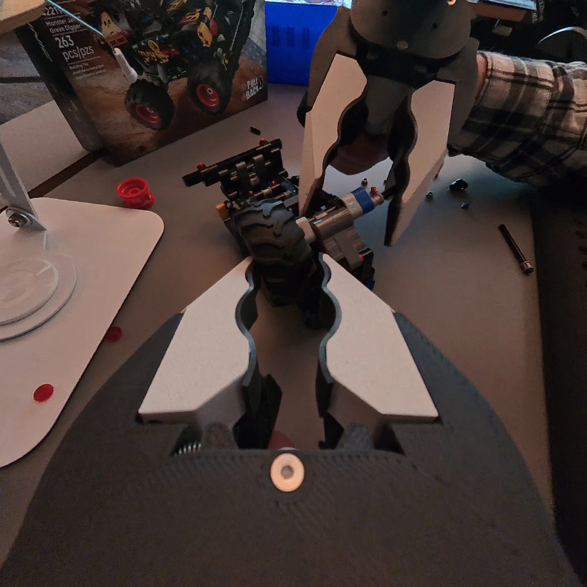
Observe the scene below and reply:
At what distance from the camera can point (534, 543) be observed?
46 mm

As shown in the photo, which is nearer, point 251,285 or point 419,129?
point 251,285

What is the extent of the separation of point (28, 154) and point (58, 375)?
0.314 metres

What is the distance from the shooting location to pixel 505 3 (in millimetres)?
983

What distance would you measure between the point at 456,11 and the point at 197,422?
0.828 ft

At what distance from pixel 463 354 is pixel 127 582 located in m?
0.234

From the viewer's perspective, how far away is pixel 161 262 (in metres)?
0.249

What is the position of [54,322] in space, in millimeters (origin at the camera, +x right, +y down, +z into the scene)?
(-187, 22, 209)

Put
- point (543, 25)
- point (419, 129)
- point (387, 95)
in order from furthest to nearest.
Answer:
point (543, 25) > point (387, 95) > point (419, 129)

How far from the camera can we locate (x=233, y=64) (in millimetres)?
349

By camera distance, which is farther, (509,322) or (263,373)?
(509,322)

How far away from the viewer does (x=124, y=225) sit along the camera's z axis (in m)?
0.266

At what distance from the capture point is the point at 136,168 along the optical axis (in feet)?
1.054

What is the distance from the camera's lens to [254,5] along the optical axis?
32.5cm

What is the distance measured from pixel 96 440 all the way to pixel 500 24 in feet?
5.805

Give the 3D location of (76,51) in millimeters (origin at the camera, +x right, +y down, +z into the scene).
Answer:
(-197, -220, 235)

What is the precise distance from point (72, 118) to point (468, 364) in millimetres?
467

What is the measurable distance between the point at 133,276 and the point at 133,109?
205mm

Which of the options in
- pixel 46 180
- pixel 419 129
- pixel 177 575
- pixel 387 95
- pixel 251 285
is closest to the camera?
pixel 177 575

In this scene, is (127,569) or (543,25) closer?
(127,569)

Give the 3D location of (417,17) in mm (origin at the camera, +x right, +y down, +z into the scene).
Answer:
(75, -167, 158)

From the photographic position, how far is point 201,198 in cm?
29.7

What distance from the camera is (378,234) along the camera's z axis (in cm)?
27.9
